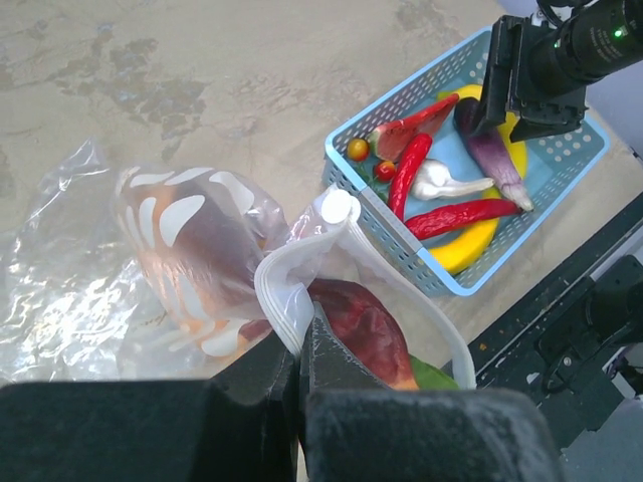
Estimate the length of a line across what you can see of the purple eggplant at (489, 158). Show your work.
True size ≈ 3.7 cm
Endpoints: (478, 164), (506, 149)
Size in the image = √((506 - 478)² + (164 - 149)²) = 32 px
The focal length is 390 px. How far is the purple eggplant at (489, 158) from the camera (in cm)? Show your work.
Distance from the camera = focal length · true size / size in the image = 390 · 3.7 / 32 = 45.1 cm
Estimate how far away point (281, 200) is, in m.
0.45
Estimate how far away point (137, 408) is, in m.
0.03
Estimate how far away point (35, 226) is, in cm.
39.3
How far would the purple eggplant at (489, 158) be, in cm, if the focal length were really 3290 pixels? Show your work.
Distance from the camera = focal length · true size / size in the image = 3290 · 3.7 / 32 = 380.4 cm
